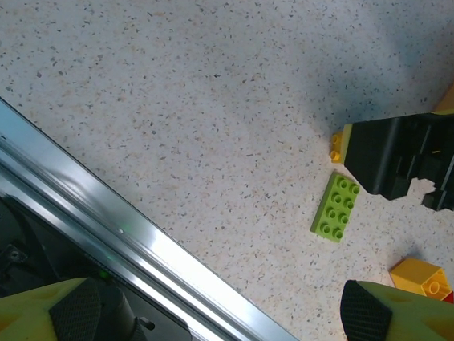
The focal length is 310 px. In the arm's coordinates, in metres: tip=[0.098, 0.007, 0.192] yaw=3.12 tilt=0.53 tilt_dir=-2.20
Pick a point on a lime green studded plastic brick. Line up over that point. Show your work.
Lime green studded plastic brick: at (338, 202)
Where the gripper would land: (153, 211)
Error right in the picture ≈ 0.179 m
Error up in the picture ≈ 0.003 m
Picture right, in the arm's axes = (cos(yaw), sin(yaw)) = (cos(3.12), sin(3.12)) = (-1.000, 0.022)
Picture up, in the arm's axes = (-sin(yaw), cos(yaw)) = (-0.022, -1.000)
Move = error right · picture right + error up · picture up = 0.179 · (-1.000, 0.022) + 0.003 · (-0.022, -1.000) = (-0.179, 0.001) m
New position = tip + move = (0.098, 0.007) + (-0.179, 0.001) = (-0.081, 0.008) m
Distance to move = √((-0.179)² + 0.001²) = 0.179 m
Lined up to begin with (within 0.02 m)? 0.179 ≥ 0.02, so no
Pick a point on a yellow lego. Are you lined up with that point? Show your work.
Yellow lego: at (419, 278)
Where the gripper would land: (153, 211)
Error right in the picture ≈ 0.264 m
Error up in the picture ≈ -0.075 m
Picture right, in the arm's axes = (cos(yaw), sin(yaw)) = (cos(3.12), sin(3.12)) = (-1.000, 0.022)
Picture up, in the arm's axes = (-sin(yaw), cos(yaw)) = (-0.022, -1.000)
Move = error right · picture right + error up · picture up = 0.264 · (-1.000, 0.022) + (-0.075) · (-0.022, -1.000) = (-0.262, 0.081) m
New position = tip + move = (0.098, 0.007) + (-0.262, 0.081) = (-0.164, 0.088) m
Distance to move = √((-0.262)² + 0.081²) = 0.274 m
Lined up (within 0.02 m)? 0.274 ≥ 0.02, so no
